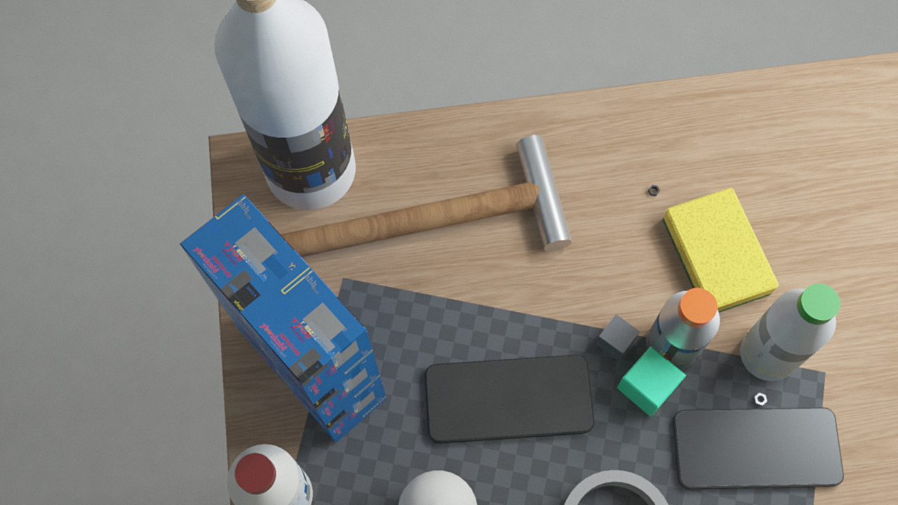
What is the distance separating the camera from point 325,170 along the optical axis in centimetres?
97.3

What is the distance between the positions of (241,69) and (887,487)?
65.1 cm

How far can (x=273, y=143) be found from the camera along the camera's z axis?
90.8cm

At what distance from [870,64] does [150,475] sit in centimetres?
136.2

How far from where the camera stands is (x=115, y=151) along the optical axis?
210.3 cm

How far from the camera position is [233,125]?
2.120 m

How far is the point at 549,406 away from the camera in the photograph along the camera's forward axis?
961mm

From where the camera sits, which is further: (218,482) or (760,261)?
(218,482)

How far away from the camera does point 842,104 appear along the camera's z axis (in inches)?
42.24

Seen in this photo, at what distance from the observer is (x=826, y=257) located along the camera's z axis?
1.017m

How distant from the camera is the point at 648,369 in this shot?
94.0 cm

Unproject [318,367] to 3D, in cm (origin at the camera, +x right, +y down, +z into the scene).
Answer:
(-9.1, 8.0, 75.5)

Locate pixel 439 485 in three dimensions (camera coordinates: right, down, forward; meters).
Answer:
(-0.008, 0.190, 0.885)

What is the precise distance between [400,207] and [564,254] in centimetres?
16.2

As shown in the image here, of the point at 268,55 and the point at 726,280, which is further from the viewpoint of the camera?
the point at 726,280

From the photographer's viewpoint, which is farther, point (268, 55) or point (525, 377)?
point (525, 377)

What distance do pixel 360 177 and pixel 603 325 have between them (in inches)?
10.76
